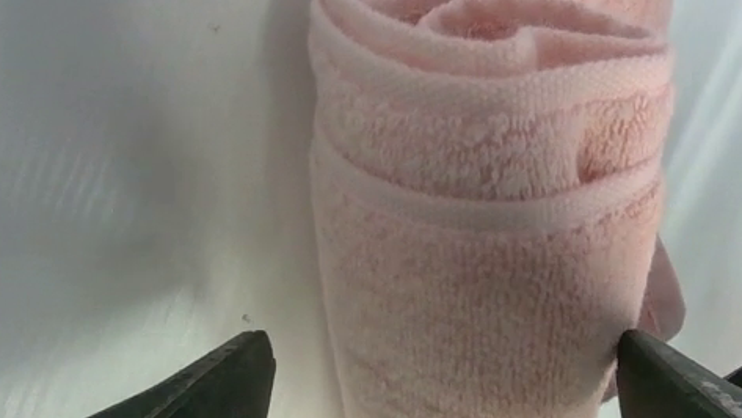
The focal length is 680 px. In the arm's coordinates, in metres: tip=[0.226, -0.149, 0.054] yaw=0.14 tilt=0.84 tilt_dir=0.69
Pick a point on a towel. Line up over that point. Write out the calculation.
Towel: at (498, 329)
Spot straight below the gripper: (442, 344)
Error right in the image ≈ 0.003 m
Error up in the image ≈ 0.009 m
Image right, in the arm's axes = (cos(yaw), sin(yaw)) = (cos(0.14), sin(0.14)) = (0.990, 0.140)
Image up, in the arm's axes = (-sin(yaw), cos(yaw)) = (-0.140, 0.990)
Move = error right × image right + error up × image up = 0.003 × (0.990, 0.140) + 0.009 × (-0.140, 0.990) = (0.002, 0.009) m
New position = tip + move = (0.226, -0.149) + (0.002, 0.009) = (0.228, -0.140) m
Distance to move = √(0.002² + 0.009²) = 0.009 m
Lined up already (within 0.02 m)? 0.009 < 0.02, so yes
